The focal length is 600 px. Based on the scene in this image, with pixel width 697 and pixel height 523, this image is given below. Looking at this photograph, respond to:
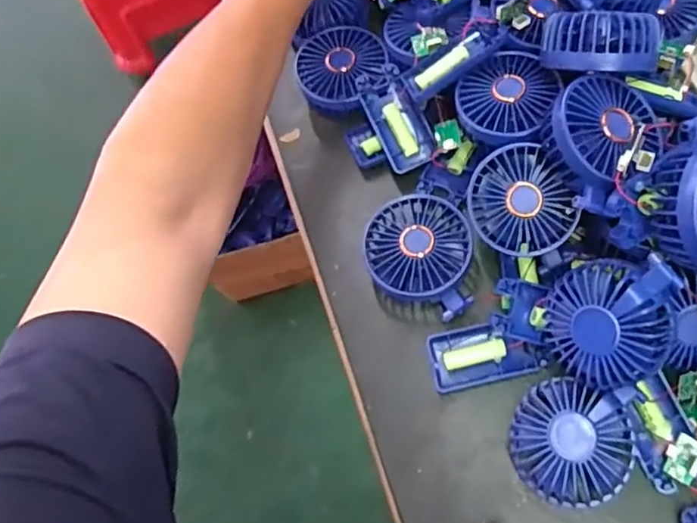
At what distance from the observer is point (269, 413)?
125.1 centimetres

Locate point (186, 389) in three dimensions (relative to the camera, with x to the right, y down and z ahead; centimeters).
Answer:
(-29.2, 23.3, 119.6)

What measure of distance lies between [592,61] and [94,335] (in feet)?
1.180

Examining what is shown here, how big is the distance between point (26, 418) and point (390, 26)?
0.418 meters

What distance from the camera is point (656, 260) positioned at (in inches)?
14.47

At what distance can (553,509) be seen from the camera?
0.423 m

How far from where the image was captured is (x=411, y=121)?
52.2 centimetres

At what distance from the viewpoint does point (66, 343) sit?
0.936 ft

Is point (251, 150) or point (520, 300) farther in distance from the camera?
point (520, 300)

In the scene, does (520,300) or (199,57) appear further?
(520,300)

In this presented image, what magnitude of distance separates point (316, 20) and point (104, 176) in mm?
299

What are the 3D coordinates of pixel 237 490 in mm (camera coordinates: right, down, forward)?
(-195, 416, 1186)

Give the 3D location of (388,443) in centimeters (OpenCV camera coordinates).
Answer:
(3.3, 13.7, 46.9)

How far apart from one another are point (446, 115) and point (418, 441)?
270mm

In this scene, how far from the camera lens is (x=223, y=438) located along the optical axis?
1207mm

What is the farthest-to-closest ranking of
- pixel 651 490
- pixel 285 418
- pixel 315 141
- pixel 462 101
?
pixel 285 418 → pixel 315 141 → pixel 462 101 → pixel 651 490

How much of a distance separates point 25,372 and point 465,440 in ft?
0.973

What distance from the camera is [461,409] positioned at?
462 mm

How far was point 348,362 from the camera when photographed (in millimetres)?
493

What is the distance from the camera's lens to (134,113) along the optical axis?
1.193 ft

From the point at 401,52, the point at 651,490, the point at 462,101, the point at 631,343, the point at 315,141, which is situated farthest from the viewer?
the point at 315,141

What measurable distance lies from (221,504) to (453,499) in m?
0.825

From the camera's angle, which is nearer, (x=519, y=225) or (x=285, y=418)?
(x=519, y=225)
